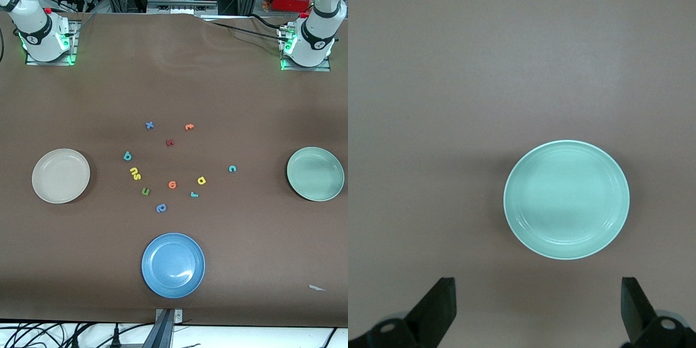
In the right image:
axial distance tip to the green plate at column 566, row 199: 11.8 inches.
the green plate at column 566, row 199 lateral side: Right.
